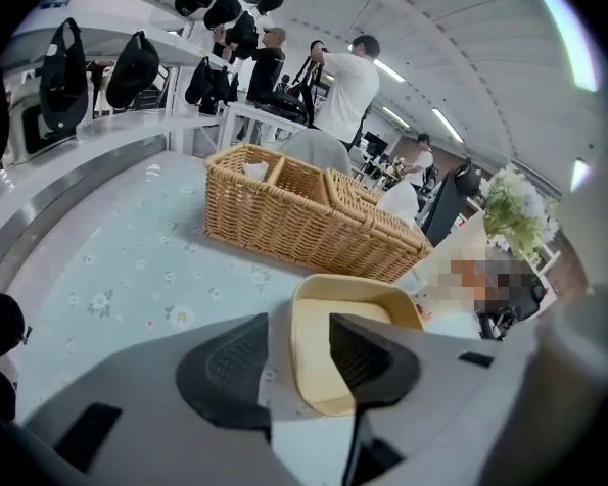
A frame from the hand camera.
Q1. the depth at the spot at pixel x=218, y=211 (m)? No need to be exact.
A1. 0.15 m

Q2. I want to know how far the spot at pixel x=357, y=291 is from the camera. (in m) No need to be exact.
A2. 0.18 m

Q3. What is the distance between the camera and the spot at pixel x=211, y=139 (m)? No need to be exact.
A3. 1.16 m

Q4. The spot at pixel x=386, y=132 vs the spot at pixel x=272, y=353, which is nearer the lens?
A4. The spot at pixel x=272, y=353

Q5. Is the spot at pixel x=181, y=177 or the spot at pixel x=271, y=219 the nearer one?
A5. The spot at pixel x=271, y=219

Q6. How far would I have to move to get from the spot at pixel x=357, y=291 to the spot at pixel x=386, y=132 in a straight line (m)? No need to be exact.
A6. 6.21 m

